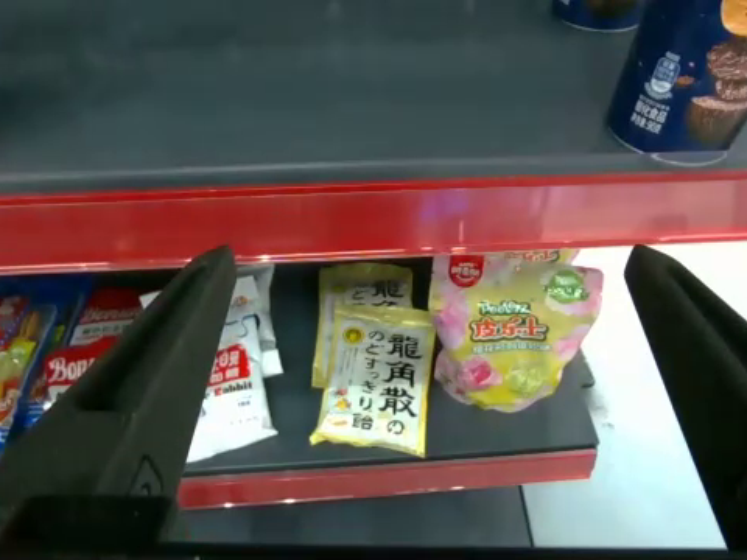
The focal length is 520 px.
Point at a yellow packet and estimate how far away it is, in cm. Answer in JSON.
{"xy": [375, 399], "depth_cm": 60.6}
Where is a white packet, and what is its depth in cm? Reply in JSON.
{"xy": [232, 422], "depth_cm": 59.2}
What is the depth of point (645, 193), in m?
0.261
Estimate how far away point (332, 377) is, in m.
0.619
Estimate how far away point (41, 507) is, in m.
0.060
